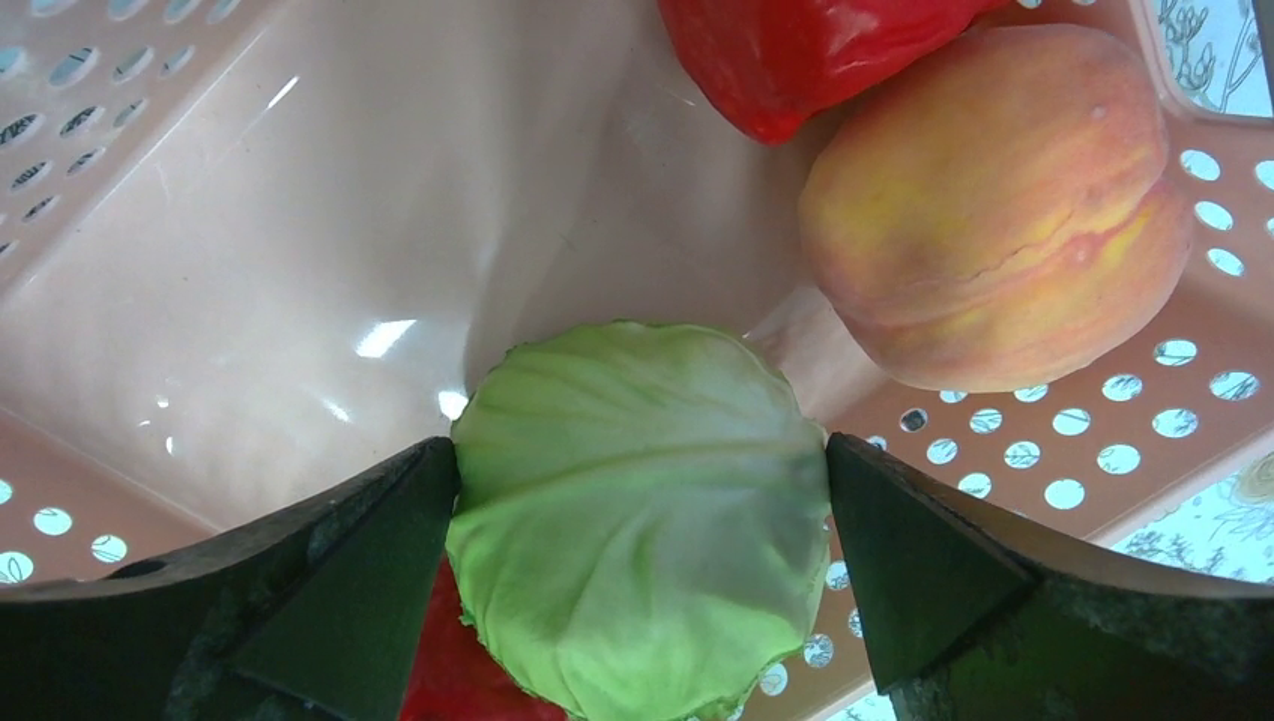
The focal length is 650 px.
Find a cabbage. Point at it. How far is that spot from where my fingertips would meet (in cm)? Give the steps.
Where the fingertips would meet: pixel (639, 448), depth ≈ 14.9 cm
Cabbage: pixel (639, 533), depth ≈ 12.5 cm
Ahead = object depth - fingertip depth = 12.5 - 14.9 = -2.4 cm
Right of the fingertips ≈ 0.0 cm
Down from the fingertips ≈ 1.4 cm
Straight-line distance = sqrt(ahead^2 + right^2 + down^2) = sqrt((-2.4)^2 + 0.0^2 + 1.4^2) = 2.8 cm
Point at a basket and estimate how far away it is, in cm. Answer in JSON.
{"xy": [338, 191], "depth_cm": 16.2}
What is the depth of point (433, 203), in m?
0.167
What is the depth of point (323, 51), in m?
0.147
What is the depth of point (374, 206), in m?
0.166
